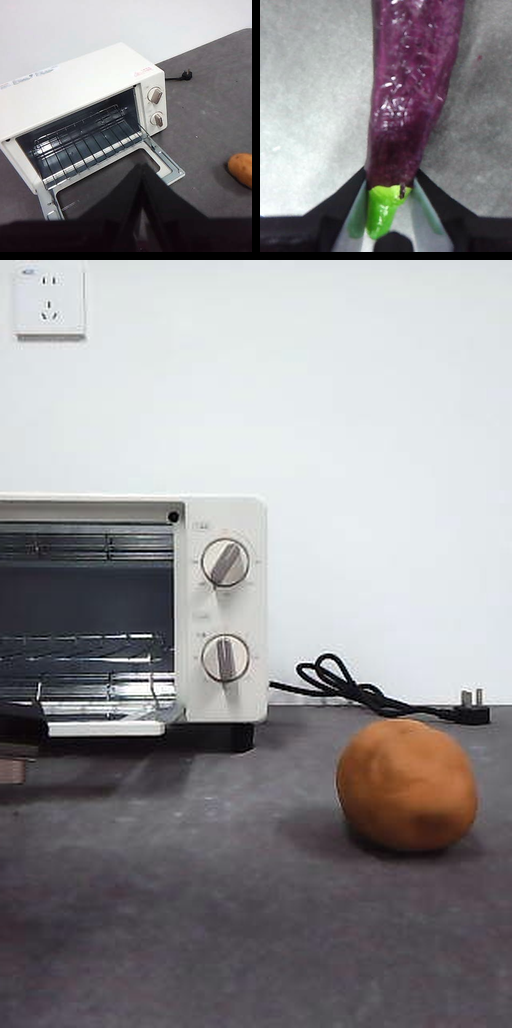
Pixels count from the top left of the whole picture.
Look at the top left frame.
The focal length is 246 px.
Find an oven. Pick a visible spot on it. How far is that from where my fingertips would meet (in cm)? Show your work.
Where the fingertips would meet: at (143, 181), depth ≈ 12.3 cm
Oven: at (72, 107), depth ≈ 47.5 cm
Ahead = object depth − fingertip depth = 47.5 − 12.3 = 35.2 cm
Right of the fingertips ≈ -13.4 cm
Down from the fingertips ≈ -5.7 cm
Straight-line distance = √(ahead² + right² + down²) = √(35.2² + (-13.4)² + (-5.7)²) = 38.1 cm
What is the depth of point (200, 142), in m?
0.648
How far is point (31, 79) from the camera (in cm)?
57.8
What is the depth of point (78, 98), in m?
0.496
